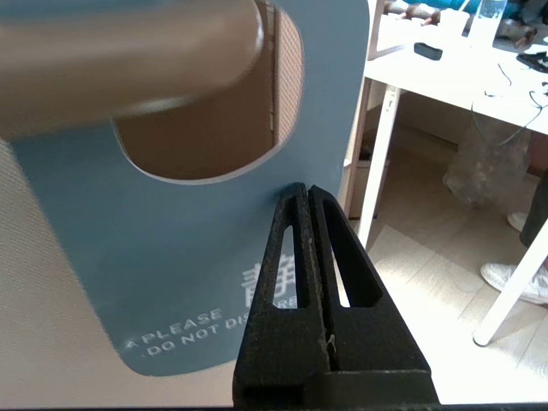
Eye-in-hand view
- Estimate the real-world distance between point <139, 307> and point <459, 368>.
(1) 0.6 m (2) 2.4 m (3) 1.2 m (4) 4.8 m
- (3)
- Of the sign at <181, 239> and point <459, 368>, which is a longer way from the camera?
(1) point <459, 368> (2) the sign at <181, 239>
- (1)
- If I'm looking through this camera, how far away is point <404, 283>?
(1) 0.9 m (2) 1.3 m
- (2)
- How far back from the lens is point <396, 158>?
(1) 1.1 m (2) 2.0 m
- (2)
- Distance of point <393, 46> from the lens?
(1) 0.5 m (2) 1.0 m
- (2)
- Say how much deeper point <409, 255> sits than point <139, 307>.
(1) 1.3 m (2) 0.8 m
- (1)
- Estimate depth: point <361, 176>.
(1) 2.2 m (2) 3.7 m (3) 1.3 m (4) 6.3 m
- (3)
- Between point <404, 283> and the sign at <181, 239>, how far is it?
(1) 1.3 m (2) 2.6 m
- (1)
